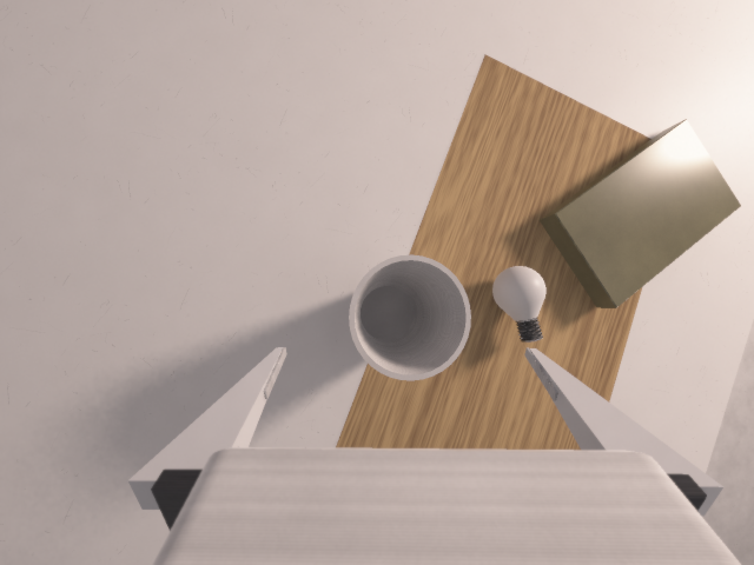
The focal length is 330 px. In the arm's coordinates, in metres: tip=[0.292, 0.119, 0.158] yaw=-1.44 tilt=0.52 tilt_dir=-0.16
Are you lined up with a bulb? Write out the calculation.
Bulb: pixel (521, 299)
Spot straight below the gripper: (372, 331)
Error right in the image ≈ 0.103 m
Error up in the image ≈ 0.024 m
Image right, in the arm's axes = (cos(yaw), sin(yaw)) = (cos(-1.44), sin(-1.44)) = (0.130, -0.991)
Image up, in the arm's axes = (-sin(yaw), cos(yaw)) = (0.991, 0.130)
Move = error right · image right + error up · image up = 0.103 · (0.130, -0.991) + 0.024 · (0.991, 0.130) = (0.037, -0.099) m
New position = tip + move = (0.292, 0.119) + (0.037, -0.099) = (0.329, 0.020) m
Length of the move = √(0.037² + (-0.099)²) = 0.106 m
Lined up (within 0.02 m)? 0.106 ≥ 0.02, so no
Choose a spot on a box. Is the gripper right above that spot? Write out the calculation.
Box: pixel (641, 215)
Spot straight below the gripper: (372, 331)
Error right in the image ≈ 0.221 m
Error up in the image ≈ 0.094 m
Image right, in the arm's axes = (cos(yaw), sin(yaw)) = (cos(-1.44), sin(-1.44)) = (0.130, -0.991)
Image up, in the arm's axes = (-sin(yaw), cos(yaw)) = (0.991, 0.130)
Move = error right · image right + error up · image up = 0.221 · (0.130, -0.991) + 0.094 · (0.991, 0.130) = (0.122, -0.207) m
New position = tip + move = (0.292, 0.119) + (0.122, -0.207) = (0.414, -0.088) m
Length of the move = √(0.122² + (-0.207)²) = 0.240 m
Lined up (within 0.02 m)? 0.240 ≥ 0.02, so no
